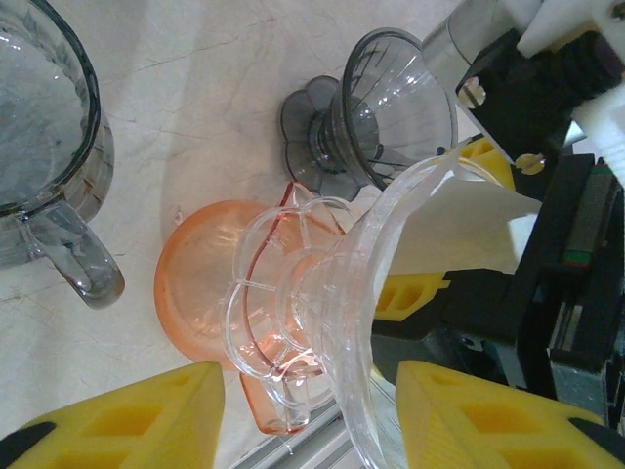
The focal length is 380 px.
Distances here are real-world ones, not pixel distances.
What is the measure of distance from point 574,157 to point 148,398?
0.441 ft

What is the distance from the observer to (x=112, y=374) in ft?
0.68

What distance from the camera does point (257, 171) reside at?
0.867 feet

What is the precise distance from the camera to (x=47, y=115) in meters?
0.19

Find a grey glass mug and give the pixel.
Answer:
[40, 146]

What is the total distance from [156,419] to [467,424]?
0.168ft

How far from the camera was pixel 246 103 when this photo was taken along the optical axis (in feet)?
0.86

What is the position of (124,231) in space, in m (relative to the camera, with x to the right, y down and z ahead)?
(-0.102, -0.003, 0.213)

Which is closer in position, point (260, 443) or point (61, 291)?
point (61, 291)

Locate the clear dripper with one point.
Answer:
[293,293]

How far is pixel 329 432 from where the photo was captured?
29.6 centimetres

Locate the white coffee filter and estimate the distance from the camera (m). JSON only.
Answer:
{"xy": [468, 229], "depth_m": 0.129}

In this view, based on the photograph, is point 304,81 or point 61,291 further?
point 304,81

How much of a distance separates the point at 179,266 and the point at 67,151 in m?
0.08

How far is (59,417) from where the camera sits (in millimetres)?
64

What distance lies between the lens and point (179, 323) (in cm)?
22.7

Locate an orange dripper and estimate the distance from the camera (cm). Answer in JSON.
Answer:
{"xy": [195, 293], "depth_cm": 23.5}

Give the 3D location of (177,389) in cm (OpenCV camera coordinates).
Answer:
(-2.5, 3.0, 7.4)

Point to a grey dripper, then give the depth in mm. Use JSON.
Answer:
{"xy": [391, 117], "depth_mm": 282}

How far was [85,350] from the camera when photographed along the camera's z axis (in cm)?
20.0

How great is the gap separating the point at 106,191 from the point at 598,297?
210mm

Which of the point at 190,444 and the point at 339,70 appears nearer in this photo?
the point at 190,444
